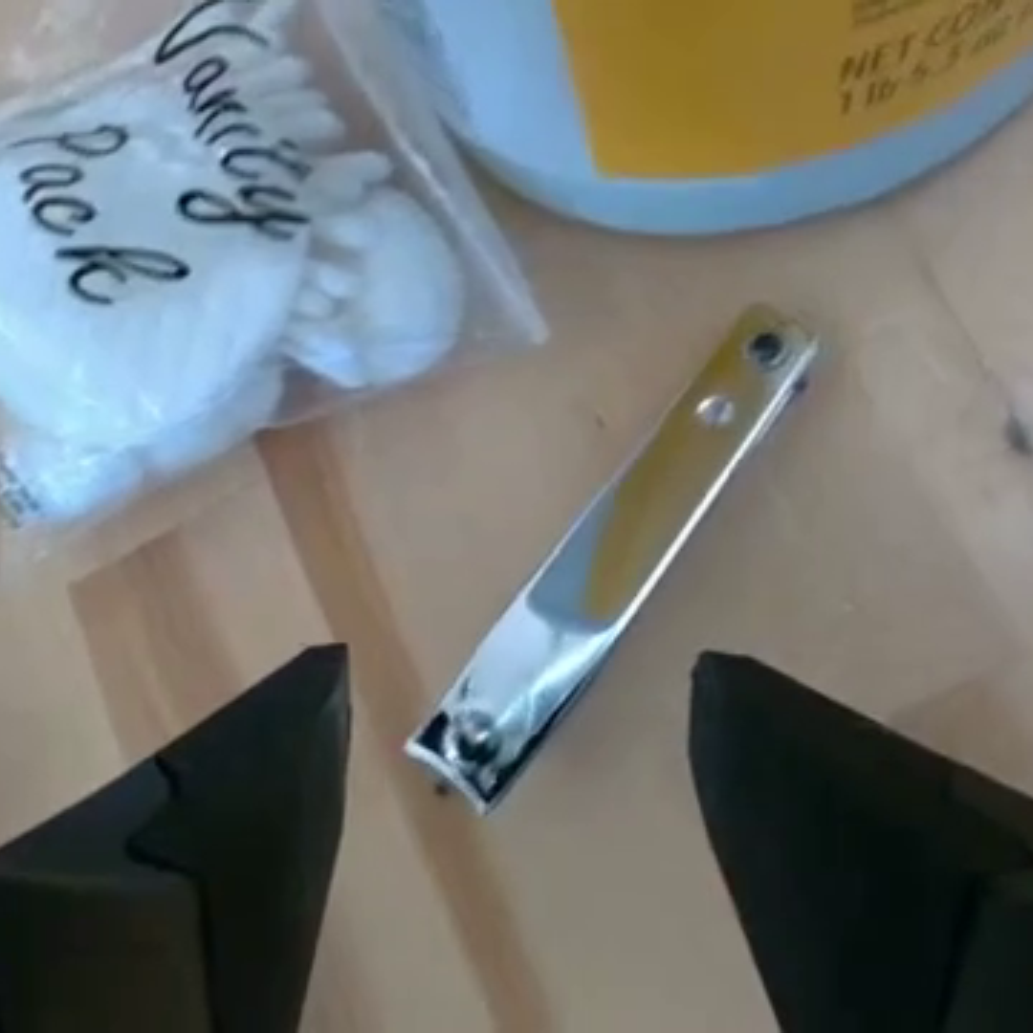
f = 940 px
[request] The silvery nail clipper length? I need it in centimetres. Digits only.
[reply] 8.1
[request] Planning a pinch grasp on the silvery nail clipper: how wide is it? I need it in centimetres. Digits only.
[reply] 1.4
